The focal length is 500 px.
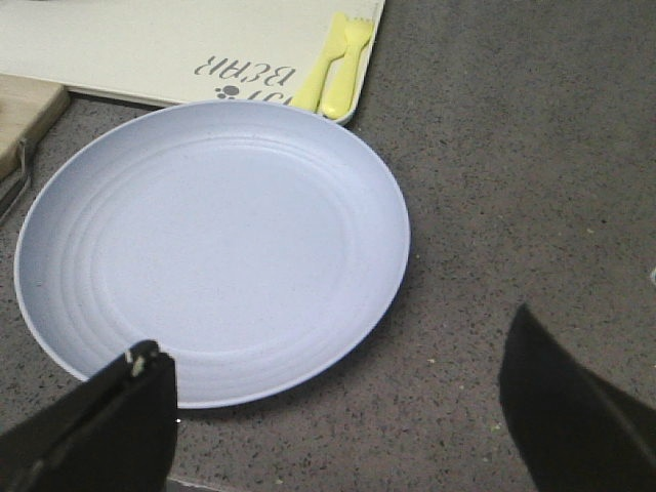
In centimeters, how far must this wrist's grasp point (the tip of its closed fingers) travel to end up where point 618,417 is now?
5.7

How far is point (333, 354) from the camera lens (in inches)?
10.01

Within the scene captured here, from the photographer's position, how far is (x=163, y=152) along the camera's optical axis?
0.359 meters

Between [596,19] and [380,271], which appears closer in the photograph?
[380,271]

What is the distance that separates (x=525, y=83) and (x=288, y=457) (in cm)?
36.6

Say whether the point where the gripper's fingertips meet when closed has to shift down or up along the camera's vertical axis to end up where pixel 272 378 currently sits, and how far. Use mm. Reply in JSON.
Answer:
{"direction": "down", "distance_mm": 41}

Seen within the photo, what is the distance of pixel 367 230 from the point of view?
32.4 cm

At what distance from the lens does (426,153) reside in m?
0.387

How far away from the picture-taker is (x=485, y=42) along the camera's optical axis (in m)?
0.483

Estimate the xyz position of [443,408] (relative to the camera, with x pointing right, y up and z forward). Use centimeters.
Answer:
(6.2, -9.1, 26.6)

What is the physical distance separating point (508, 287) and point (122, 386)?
26.8 cm

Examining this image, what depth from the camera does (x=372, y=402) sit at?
26.7cm

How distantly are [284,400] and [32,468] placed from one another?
0.209m

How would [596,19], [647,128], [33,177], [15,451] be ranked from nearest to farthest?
1. [15,451]
2. [33,177]
3. [647,128]
4. [596,19]

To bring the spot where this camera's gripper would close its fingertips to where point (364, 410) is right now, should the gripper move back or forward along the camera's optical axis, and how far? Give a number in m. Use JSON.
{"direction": "forward", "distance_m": 0.147}

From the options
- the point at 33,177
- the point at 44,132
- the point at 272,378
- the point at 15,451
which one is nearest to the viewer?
the point at 15,451

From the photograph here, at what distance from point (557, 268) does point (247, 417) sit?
211 mm

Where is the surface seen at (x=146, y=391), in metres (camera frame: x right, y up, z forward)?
(-0.035, -0.031, 0.100)

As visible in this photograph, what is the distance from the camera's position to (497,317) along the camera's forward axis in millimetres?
300

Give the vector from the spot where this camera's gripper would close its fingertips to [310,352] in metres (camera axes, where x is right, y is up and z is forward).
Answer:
(-0.011, -0.031, 0.154)

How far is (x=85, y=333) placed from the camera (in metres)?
0.275

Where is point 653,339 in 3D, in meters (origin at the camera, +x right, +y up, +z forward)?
(0.190, -0.061, 0.295)

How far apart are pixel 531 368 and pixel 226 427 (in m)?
0.196

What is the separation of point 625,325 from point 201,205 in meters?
0.276

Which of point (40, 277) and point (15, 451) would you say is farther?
point (40, 277)

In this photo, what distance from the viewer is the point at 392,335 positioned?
0.956ft

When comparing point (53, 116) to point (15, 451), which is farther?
point (53, 116)
